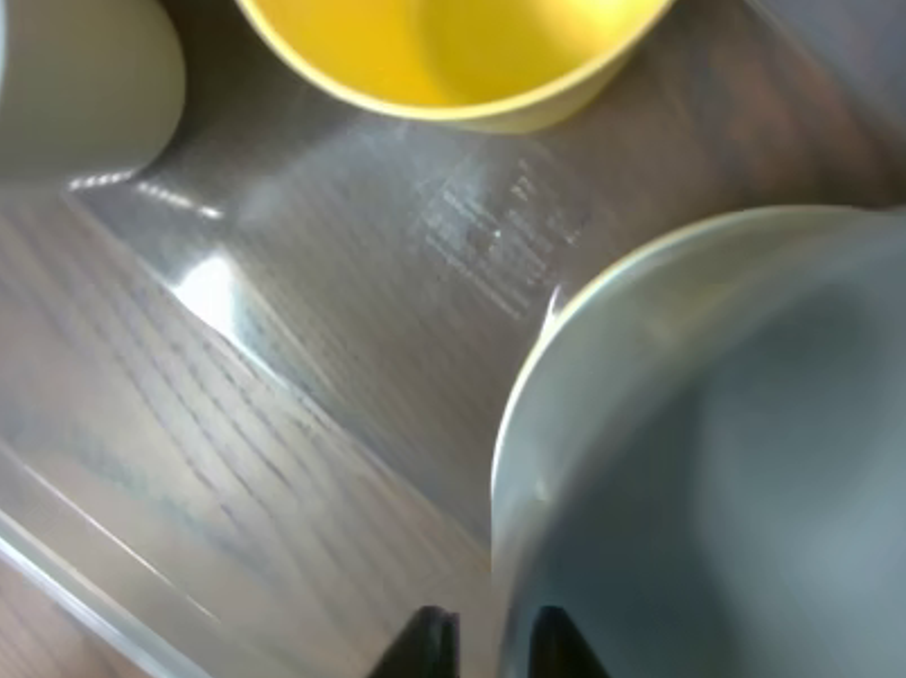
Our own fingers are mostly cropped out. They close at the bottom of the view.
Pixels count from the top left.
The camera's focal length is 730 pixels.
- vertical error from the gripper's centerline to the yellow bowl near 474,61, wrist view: Up 3 inches.
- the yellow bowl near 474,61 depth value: 7 inches.
